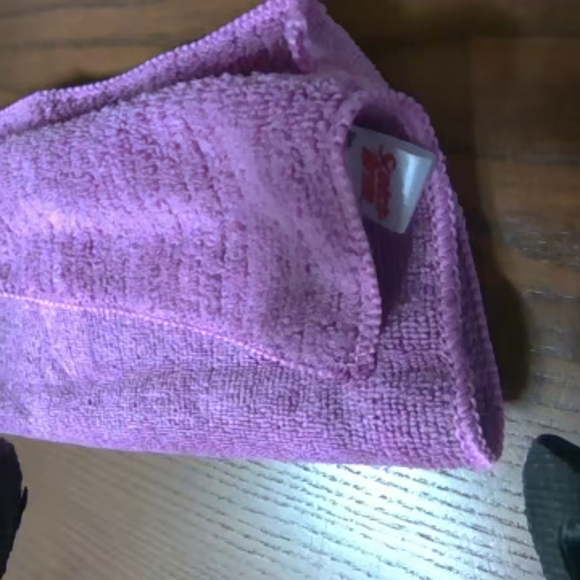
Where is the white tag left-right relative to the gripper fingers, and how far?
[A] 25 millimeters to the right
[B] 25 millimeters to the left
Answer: [A]
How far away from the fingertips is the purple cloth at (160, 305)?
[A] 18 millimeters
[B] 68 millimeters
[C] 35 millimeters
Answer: [B]
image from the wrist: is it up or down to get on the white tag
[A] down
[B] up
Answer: [B]
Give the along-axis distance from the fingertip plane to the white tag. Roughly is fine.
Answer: 33 millimeters.
